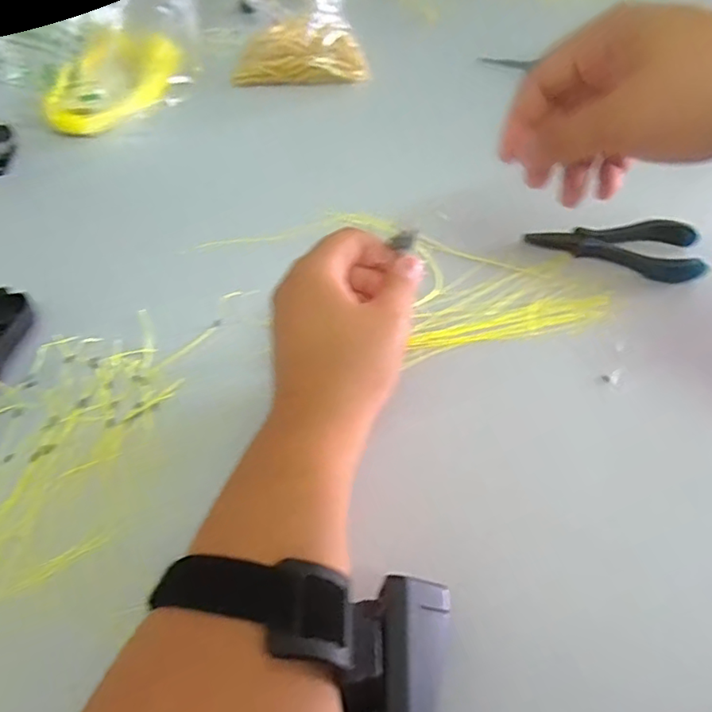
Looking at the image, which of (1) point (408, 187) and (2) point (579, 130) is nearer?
(2) point (579, 130)

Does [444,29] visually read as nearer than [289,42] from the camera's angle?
No

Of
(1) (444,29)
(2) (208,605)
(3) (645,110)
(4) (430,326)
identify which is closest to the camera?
(2) (208,605)

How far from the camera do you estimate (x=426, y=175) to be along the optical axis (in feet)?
2.733

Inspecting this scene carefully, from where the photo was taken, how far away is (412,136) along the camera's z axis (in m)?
0.812

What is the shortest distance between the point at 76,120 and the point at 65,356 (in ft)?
0.944

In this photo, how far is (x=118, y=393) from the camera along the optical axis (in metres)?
0.349

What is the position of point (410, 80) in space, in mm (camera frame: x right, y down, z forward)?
(76, -385, 788)

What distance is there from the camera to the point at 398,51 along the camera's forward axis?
30.44 inches

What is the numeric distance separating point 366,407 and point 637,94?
19.3 centimetres

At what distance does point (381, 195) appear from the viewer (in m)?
0.844

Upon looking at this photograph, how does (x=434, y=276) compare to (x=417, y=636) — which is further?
(x=434, y=276)

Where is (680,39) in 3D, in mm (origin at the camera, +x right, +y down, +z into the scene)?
(137, -134, 237)

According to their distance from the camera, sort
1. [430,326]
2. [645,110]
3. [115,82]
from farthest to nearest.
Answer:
1. [115,82]
2. [430,326]
3. [645,110]

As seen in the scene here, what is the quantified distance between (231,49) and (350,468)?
0.587 meters

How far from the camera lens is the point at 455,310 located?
0.384m

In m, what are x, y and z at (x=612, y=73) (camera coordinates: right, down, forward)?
(0.119, -0.131, 0.261)

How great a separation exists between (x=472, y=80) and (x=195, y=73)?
1.261ft

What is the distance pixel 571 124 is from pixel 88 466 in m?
0.318

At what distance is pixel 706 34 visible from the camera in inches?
9.07

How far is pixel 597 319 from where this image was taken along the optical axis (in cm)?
37.2

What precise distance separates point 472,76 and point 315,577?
749mm

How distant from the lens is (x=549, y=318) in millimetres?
377
